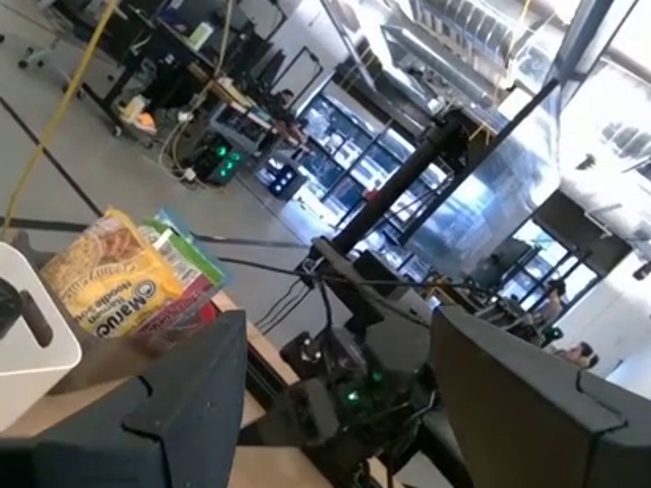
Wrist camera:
### how far the surface at (373, 385) from the surface at (260, 102)
Use centimeters. Use a full sentence.
The direct distance between the surface at (373, 385) and the surface at (260, 102) works out to 484 centimeters.

### Between the surface at (206, 480) and the surface at (548, 228), how much farther out is the latter in centimeters? Use a full sentence.
Depth-wise, the surface at (548, 228) exceeds the surface at (206, 480) by 496 centimeters.

### Which is closer to the camera if you compare the surface at (0, 62) and the surface at (260, 102)? Use a full sentence.
Between the surface at (0, 62) and the surface at (260, 102), the one more in the foreground is the surface at (0, 62).

### Report the depth value at the surface at (138, 290). Use centimeters. Use a full sentence.
Looking through the camera, the surface at (138, 290) is about 48 centimeters away.

### If I'm looking through this camera, how far away is the surface at (365, 87) in centimeters? Use a full sentence.
The camera sees the surface at (365, 87) at a depth of 539 centimeters.

### How far is the surface at (373, 385) from where the picture was taken in centimeters? Use a full sentence.
The surface at (373, 385) sits 55 centimeters from the camera.

### The surface at (206, 480) is how far from the surface at (548, 228) in centimeters? Use a full sentence.
Measured point to point, the surface at (548, 228) and the surface at (206, 480) are 540 centimeters apart.

### Calculate the distance from the surface at (0, 62) to the surface at (365, 87). Use centimeters. Use a full sentence.
The distance separating the surface at (0, 62) and the surface at (365, 87) is roughly 336 centimeters.

